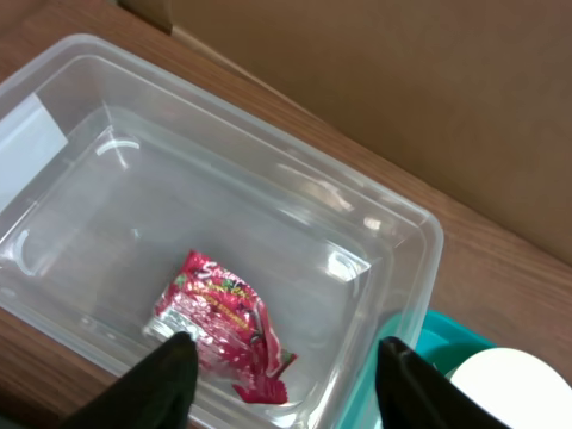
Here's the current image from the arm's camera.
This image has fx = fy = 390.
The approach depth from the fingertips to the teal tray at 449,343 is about 18.4 centimetres.
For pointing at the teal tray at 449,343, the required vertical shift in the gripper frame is down.
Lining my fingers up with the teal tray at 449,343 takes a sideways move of 14.2 centimetres to the right.
